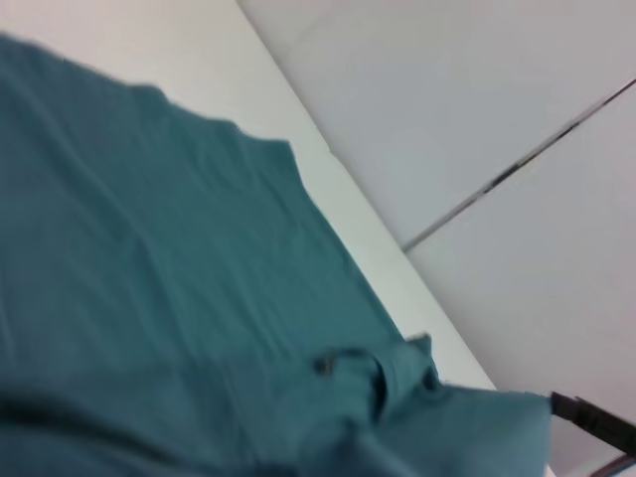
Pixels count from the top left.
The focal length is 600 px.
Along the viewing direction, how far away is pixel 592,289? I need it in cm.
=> 82.7 centimeters
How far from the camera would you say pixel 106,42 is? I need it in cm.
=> 51.3 centimeters
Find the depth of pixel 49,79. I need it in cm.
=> 39.5 centimeters
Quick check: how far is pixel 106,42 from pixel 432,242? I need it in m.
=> 0.559 meters
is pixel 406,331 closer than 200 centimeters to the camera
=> yes
